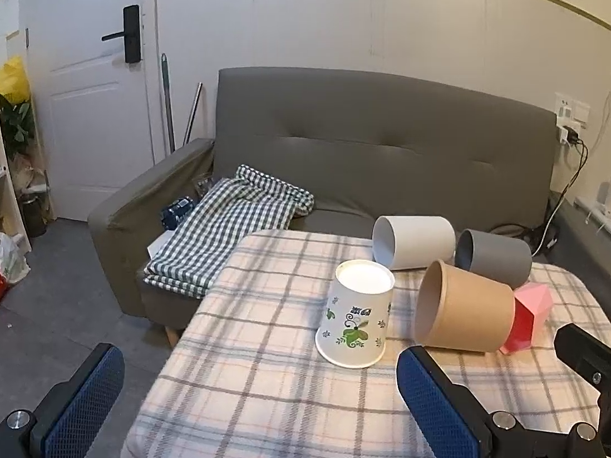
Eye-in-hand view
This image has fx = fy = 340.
The length of the white cup at [350, 336] is about 101 millimetres.
The depth of the checked cloth at [255, 200] is 999 millimetres.
Seen from the camera, the brown paper cup at [465, 311] lies at a depth of 268 millimetres.
